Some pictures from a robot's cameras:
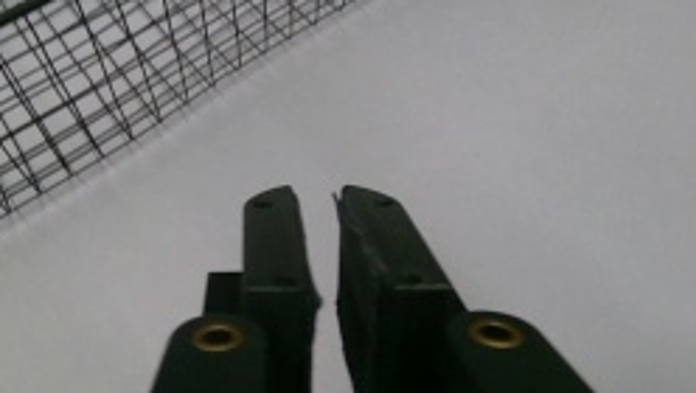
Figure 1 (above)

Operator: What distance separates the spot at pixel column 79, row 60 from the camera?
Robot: about 250 mm
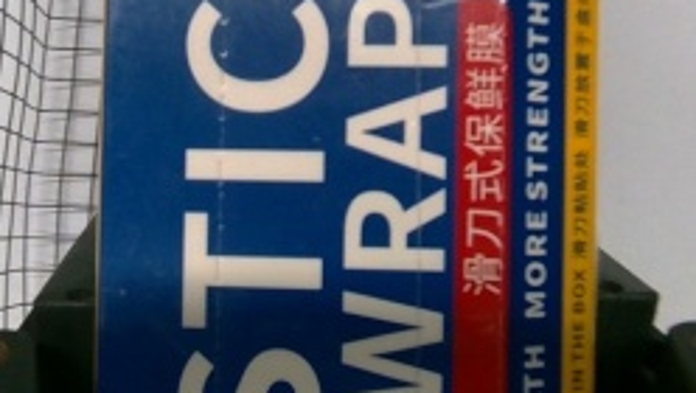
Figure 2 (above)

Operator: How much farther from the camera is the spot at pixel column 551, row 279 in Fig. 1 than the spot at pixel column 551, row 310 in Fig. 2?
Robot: 147 mm
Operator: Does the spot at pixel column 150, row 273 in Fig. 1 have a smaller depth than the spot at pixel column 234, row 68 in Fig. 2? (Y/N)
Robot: N
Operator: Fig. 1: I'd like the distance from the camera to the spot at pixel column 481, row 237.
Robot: about 221 mm
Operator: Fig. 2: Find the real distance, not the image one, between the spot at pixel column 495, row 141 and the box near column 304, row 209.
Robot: about 21 mm
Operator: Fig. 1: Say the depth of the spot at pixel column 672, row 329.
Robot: about 210 mm
